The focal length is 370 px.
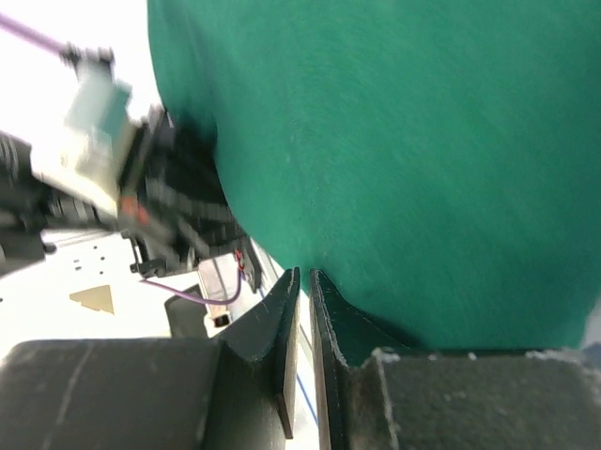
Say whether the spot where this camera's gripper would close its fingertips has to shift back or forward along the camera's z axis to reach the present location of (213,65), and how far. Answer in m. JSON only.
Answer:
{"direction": "forward", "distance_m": 0.059}

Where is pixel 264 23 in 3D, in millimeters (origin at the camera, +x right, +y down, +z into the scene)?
(-19, -89, 157)

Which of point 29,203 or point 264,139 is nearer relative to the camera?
point 264,139

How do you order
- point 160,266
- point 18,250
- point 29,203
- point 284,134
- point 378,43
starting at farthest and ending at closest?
point 160,266 > point 18,250 > point 29,203 > point 284,134 > point 378,43

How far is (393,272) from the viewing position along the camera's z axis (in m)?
0.120

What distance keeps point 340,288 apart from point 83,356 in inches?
3.85

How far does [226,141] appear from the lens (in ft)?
0.728

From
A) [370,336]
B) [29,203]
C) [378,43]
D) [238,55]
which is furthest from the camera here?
[29,203]

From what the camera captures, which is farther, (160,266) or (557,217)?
(160,266)

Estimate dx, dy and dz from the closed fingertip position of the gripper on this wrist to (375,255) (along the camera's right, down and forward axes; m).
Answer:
(0.024, -0.010, -0.024)

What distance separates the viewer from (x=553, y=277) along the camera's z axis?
0.281 ft

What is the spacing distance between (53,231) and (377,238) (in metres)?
0.244

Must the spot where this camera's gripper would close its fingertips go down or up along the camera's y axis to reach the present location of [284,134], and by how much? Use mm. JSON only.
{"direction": "up", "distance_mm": 60}

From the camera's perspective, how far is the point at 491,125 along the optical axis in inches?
3.58

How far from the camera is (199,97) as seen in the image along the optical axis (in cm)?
23.9

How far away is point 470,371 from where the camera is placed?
32mm

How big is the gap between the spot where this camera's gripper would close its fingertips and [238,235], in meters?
0.150

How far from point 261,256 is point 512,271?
41.1 centimetres

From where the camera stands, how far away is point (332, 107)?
0.133 metres

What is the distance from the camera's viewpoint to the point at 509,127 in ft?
0.289

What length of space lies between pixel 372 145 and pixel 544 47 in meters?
0.053

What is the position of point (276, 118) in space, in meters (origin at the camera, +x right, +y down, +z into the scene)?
(-0.014, -0.050, 0.165)

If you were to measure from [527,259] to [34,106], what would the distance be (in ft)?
2.317

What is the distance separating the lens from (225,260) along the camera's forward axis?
79.0 cm

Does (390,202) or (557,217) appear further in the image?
(390,202)

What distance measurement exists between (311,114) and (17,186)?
0.183 meters

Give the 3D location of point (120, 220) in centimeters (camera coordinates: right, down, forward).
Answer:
(-11.1, -0.6, 21.8)
